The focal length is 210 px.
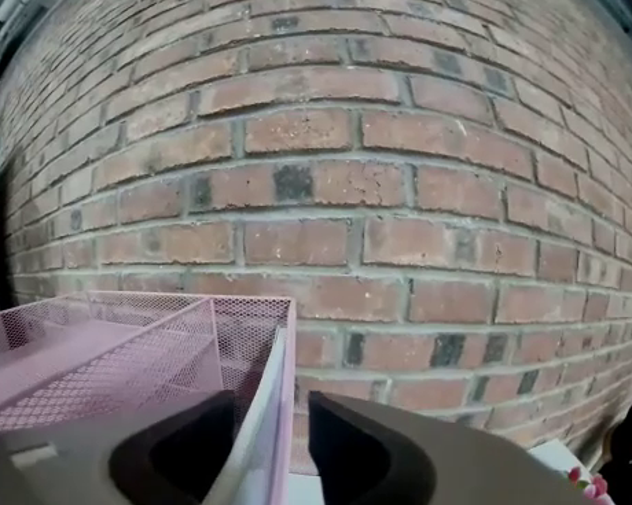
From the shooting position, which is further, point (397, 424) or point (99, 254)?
point (99, 254)

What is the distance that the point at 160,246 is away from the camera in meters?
0.211

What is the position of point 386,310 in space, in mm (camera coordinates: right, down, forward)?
(76, 59, 216)

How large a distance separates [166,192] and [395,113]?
272mm

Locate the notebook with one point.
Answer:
[239,489]

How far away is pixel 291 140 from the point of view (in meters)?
0.211

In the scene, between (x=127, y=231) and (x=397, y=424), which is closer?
(x=397, y=424)

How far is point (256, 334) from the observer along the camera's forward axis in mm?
212

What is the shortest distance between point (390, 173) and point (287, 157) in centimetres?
10.5

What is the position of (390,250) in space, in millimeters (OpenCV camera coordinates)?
(76, -3, 215)

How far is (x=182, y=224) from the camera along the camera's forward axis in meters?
0.211

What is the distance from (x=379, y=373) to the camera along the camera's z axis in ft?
0.709

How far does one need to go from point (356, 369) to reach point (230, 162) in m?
0.270

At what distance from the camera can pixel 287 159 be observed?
21.1 cm

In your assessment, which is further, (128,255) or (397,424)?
(128,255)

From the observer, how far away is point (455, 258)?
21.6 centimetres

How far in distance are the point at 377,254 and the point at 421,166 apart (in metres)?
0.104

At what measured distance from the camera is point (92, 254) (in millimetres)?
209
